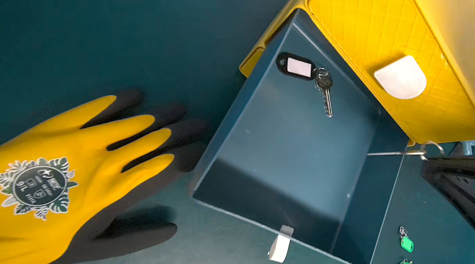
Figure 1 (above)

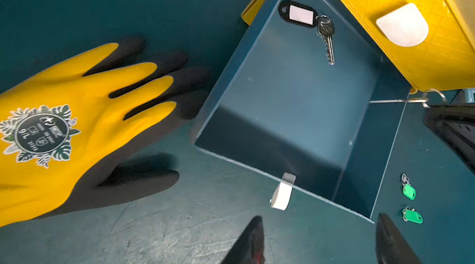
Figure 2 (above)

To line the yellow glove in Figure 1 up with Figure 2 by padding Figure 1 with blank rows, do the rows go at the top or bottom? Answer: bottom
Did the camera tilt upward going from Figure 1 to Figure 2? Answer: no
